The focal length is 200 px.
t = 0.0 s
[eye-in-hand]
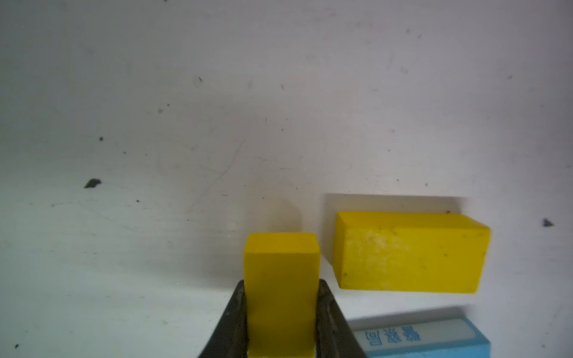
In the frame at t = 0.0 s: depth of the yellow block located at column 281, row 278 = 7.9 cm
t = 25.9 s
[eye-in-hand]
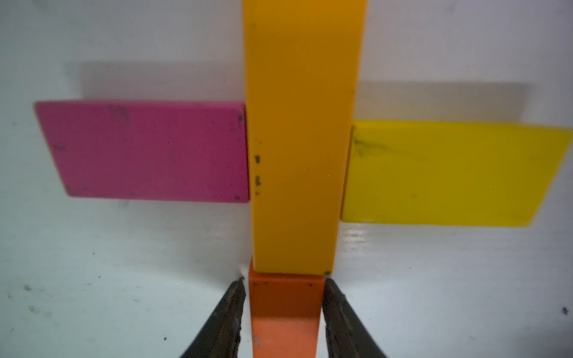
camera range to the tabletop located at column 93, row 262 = 9.4 cm
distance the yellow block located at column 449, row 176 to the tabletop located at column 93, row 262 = 14.9 cm
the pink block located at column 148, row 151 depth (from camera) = 5.9 cm
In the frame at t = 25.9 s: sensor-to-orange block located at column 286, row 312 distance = 8.0 cm
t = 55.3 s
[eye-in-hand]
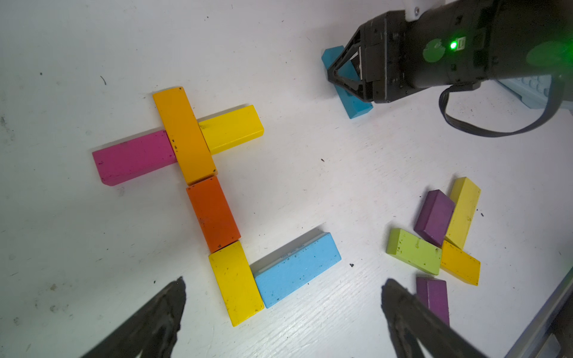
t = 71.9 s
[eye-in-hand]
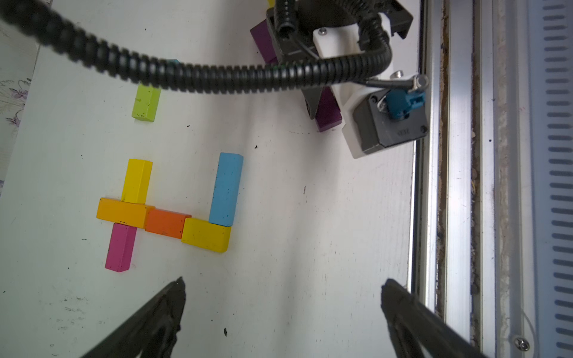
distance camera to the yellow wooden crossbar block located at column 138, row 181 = 29.1 cm
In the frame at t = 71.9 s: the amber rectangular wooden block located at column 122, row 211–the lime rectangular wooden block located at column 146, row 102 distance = 15.6 cm
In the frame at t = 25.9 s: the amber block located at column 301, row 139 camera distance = 5.7 cm
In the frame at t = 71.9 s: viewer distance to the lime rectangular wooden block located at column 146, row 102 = 30.7 cm
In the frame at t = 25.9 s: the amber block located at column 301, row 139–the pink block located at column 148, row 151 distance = 4.5 cm
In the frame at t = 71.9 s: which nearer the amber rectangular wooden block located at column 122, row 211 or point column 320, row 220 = Point column 320, row 220
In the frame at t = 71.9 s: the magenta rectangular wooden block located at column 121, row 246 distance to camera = 28.3 cm
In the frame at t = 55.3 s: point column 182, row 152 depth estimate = 18.9 cm
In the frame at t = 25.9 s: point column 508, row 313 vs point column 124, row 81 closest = Point column 124, row 81
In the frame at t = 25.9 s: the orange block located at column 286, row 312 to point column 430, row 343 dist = 8.8 cm
